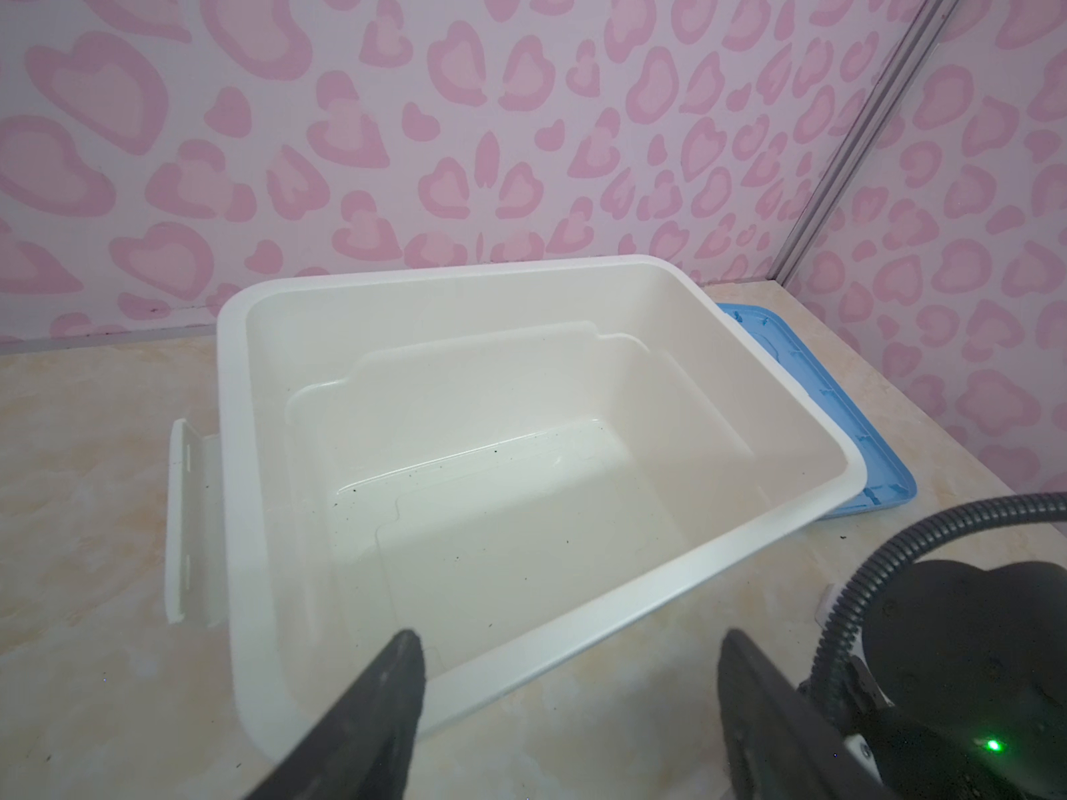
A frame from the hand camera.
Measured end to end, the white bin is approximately 13.9 in.
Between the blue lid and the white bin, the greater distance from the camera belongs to the blue lid.
